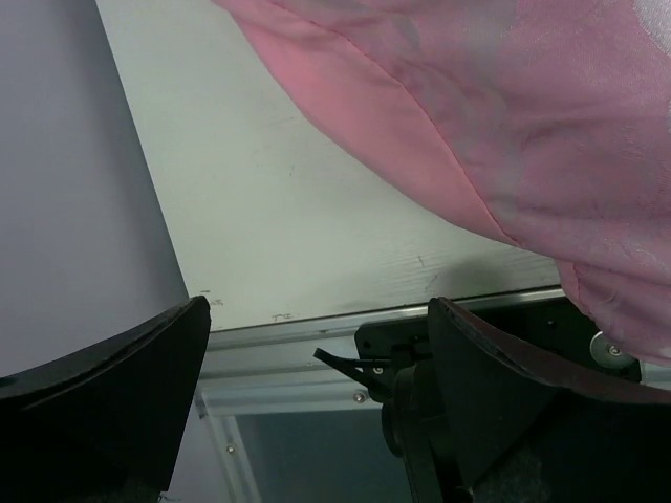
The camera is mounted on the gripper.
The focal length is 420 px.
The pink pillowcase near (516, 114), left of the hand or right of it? The lateral correction needed for the pink pillowcase near (516, 114) is to the right.
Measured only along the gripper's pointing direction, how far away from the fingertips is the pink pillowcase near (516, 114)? For the fingertips to be even with the pink pillowcase near (516, 114), the arm must advance 60 millimeters.
